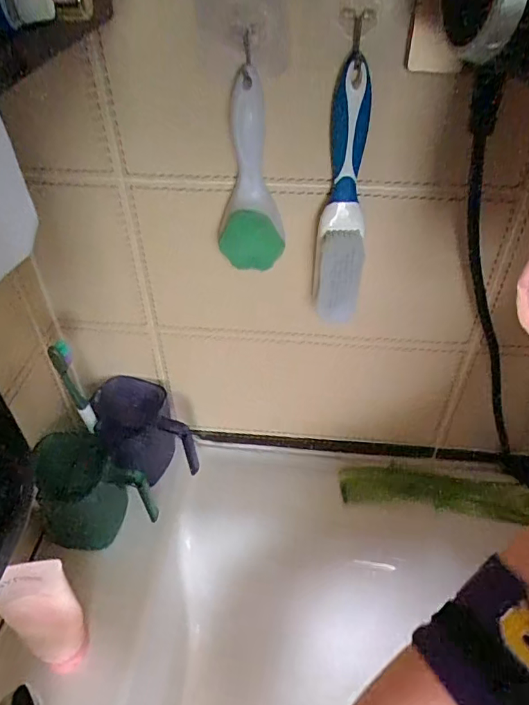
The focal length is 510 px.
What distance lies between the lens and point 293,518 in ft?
1.855

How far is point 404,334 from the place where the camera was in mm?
470

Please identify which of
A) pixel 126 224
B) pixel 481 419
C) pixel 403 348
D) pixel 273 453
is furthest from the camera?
pixel 273 453

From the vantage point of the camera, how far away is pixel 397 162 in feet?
1.481

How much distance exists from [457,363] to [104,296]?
34.0 cm

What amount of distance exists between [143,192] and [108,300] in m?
0.125

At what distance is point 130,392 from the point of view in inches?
21.45

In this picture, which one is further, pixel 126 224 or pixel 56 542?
pixel 56 542

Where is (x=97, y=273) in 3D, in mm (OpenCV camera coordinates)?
(-153, -72, 473)

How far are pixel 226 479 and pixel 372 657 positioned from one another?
24.0cm

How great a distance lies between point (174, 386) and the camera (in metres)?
0.557

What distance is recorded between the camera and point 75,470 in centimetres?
50.0

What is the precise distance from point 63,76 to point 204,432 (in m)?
0.385

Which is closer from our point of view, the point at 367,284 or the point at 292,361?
the point at 367,284

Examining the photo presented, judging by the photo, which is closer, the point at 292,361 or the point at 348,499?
the point at 292,361

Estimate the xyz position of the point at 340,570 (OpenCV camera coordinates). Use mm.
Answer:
(83, 238, 561)

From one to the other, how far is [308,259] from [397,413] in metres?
0.205

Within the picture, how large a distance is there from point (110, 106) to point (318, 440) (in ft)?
1.323

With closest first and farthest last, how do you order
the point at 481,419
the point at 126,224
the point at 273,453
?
the point at 126,224 < the point at 481,419 < the point at 273,453

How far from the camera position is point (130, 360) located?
53.8cm

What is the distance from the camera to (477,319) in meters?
0.449

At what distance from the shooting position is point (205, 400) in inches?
22.32

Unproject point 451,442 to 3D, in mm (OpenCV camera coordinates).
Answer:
(204, 98, 559)
